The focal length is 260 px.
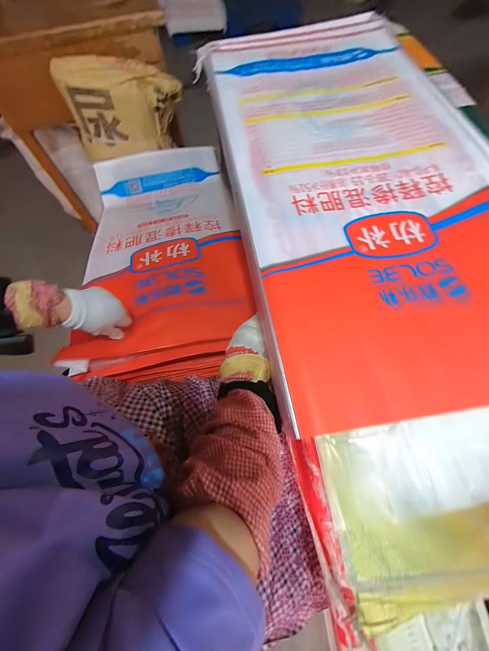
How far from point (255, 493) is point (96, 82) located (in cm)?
103.4

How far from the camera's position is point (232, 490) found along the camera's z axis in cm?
21.6

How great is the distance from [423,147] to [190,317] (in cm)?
53.1

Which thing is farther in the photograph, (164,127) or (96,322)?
(164,127)

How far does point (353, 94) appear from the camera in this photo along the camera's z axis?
531 millimetres

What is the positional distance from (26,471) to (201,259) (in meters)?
0.509

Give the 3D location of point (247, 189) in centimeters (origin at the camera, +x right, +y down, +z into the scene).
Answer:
(0.5, -23.6, 44.4)

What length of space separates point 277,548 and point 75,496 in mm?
373

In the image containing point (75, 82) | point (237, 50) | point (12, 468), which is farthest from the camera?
point (75, 82)

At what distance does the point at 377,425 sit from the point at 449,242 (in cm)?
30.0

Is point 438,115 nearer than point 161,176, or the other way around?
point 438,115

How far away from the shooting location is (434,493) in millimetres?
264

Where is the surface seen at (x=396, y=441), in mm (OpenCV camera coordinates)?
(166, 127, 280)

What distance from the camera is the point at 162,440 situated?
334 mm

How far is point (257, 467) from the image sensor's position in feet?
0.810

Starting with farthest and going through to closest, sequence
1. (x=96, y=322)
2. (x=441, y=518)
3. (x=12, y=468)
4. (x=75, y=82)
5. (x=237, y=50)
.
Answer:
(x=75, y=82) → (x=237, y=50) → (x=96, y=322) → (x=441, y=518) → (x=12, y=468)

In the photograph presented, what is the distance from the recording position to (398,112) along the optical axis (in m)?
0.507

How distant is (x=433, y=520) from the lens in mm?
260

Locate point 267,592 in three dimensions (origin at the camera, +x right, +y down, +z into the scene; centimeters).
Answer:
(3.3, 37.8, 36.2)

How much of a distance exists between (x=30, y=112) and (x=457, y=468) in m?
1.332

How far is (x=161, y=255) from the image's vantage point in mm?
621

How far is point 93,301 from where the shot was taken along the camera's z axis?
0.411m

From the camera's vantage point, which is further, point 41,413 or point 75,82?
point 75,82
